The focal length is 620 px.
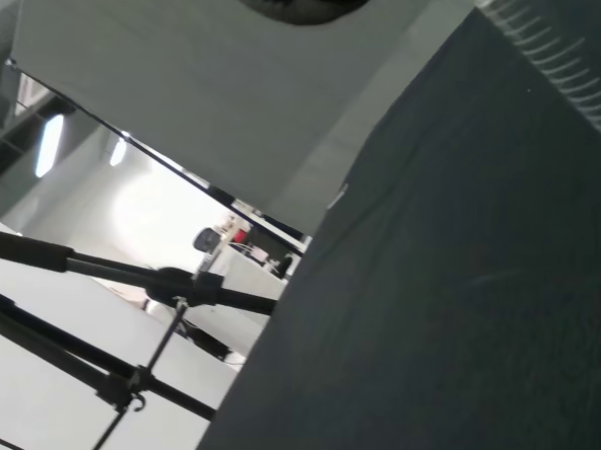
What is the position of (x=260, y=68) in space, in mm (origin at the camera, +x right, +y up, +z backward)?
(-117, 458, -1812)

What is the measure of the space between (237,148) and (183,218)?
17.249 ft

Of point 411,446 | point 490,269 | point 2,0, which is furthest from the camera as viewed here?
point 2,0

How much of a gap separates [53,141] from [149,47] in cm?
589.4

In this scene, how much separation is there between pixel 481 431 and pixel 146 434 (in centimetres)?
202.7

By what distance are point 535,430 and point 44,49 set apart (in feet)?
7.143

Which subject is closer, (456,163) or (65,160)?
(456,163)

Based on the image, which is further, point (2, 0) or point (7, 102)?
point (7, 102)

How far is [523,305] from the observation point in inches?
8.03

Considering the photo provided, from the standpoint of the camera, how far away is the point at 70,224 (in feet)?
23.340

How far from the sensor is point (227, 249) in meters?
2.696

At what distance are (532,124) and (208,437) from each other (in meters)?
0.381

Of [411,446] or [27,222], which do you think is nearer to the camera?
[411,446]

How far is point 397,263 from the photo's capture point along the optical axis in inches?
14.03

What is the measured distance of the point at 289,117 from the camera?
1938 millimetres

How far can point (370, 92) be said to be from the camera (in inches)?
70.28

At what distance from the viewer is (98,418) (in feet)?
6.361

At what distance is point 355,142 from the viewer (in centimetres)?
195.7

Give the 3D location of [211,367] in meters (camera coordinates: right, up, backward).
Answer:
(-0.371, -0.598, -2.592)

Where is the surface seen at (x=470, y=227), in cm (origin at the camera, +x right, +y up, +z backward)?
(7.9, -0.1, -28.8)

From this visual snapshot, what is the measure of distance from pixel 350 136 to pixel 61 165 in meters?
6.033

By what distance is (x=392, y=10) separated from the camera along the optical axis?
1.550 m

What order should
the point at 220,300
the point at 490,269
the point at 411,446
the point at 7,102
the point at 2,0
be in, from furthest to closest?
the point at 7,102, the point at 2,0, the point at 220,300, the point at 490,269, the point at 411,446
